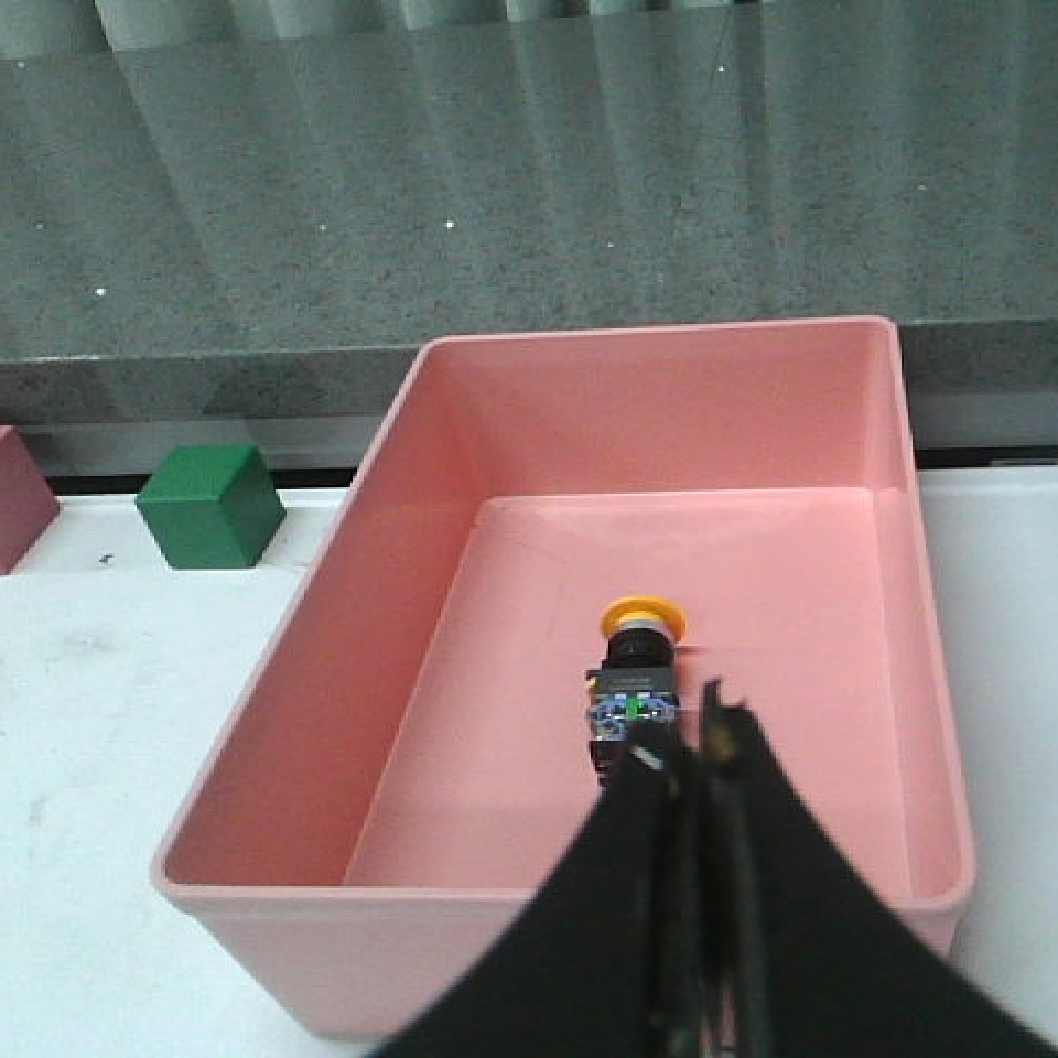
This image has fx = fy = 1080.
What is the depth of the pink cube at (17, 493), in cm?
60.9
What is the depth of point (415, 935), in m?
0.319
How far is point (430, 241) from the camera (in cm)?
67.9
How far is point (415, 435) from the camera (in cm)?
52.2
